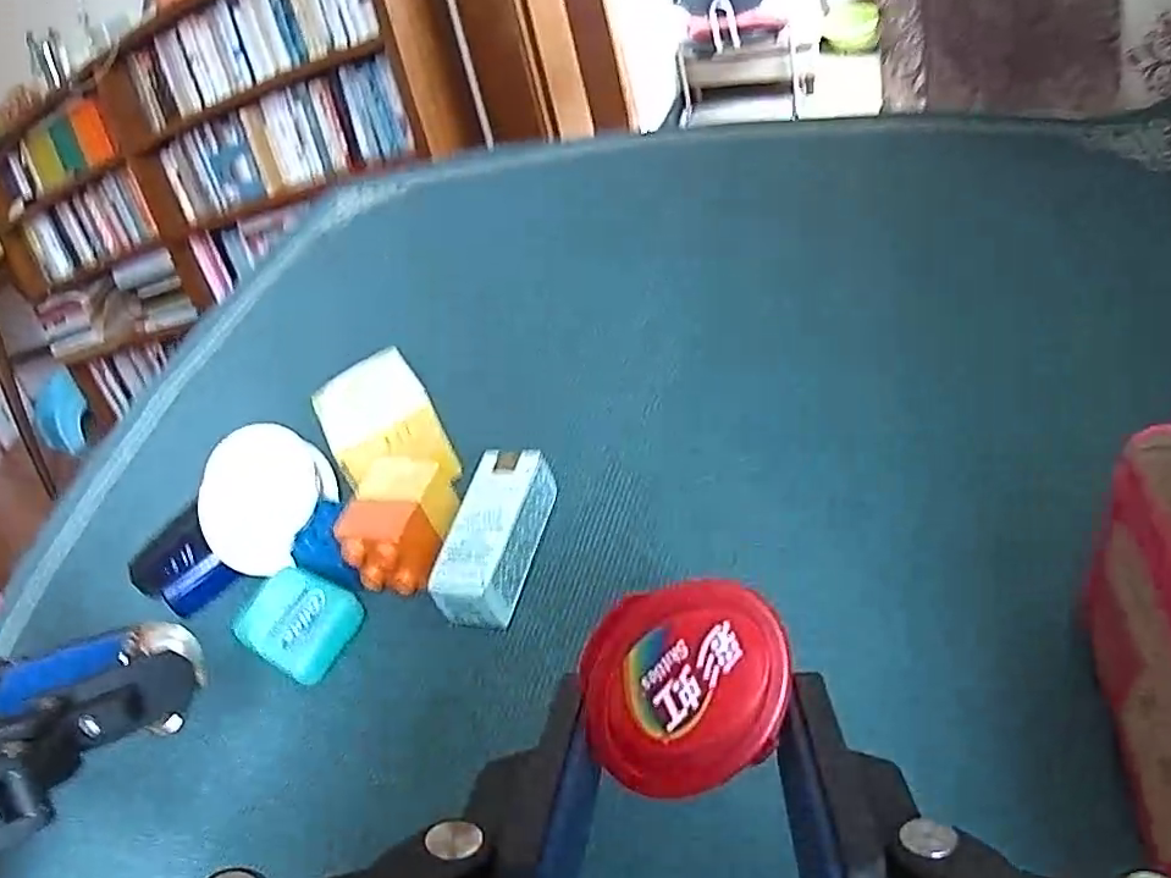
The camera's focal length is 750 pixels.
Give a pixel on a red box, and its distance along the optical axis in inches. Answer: 1147,708, 6.0 inches
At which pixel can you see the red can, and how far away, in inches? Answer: 684,689, 4.1 inches
